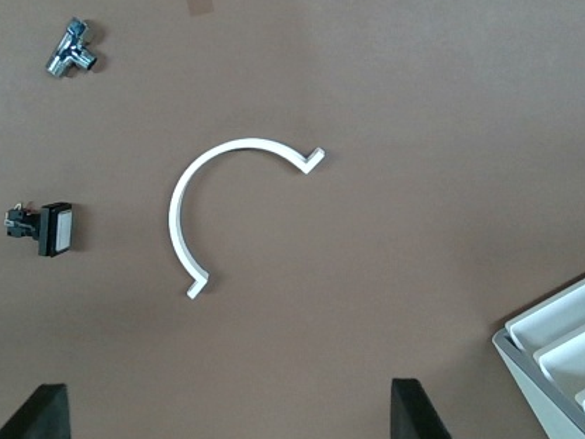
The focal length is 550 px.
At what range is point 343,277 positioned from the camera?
576 mm

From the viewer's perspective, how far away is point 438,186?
1.845ft

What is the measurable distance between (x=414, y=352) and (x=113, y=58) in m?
0.435

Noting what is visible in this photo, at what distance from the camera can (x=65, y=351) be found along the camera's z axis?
576 millimetres

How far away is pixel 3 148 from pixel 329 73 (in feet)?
1.102

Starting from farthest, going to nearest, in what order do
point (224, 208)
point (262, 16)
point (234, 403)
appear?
point (234, 403) > point (224, 208) > point (262, 16)

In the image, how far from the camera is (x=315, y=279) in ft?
1.887

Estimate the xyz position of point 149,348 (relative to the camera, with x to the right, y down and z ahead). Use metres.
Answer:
(-0.152, 0.136, 0.581)

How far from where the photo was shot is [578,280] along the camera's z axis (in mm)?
591

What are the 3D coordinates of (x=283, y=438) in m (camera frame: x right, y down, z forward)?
(-0.011, 0.238, 0.609)

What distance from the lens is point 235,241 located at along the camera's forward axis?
22.14 inches

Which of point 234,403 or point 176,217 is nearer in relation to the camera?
point 176,217

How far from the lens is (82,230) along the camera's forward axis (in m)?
0.551

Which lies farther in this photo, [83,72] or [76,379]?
[76,379]

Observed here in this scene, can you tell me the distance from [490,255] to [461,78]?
0.609 ft

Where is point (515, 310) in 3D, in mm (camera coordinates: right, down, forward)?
(235, 95, 594)

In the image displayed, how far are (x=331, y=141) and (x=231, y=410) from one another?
0.308 metres

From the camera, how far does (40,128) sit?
0.529m

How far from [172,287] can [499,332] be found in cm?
34.8

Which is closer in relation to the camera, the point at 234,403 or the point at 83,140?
the point at 83,140

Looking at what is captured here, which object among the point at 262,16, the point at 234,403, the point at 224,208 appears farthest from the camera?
the point at 234,403

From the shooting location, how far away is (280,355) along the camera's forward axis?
59.0cm

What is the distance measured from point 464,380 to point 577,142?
0.905 feet
